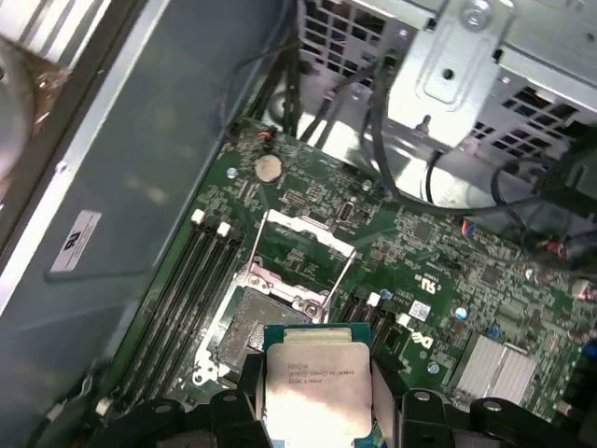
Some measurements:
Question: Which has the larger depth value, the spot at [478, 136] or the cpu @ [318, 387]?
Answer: the spot at [478, 136]

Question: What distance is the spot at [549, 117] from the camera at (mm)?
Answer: 219 mm

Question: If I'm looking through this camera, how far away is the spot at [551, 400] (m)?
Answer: 0.262 m

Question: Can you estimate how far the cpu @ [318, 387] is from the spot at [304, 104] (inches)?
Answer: 8.7 in

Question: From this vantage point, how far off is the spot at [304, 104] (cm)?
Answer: 29.9 cm

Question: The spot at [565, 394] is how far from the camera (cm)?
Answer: 26.2 cm

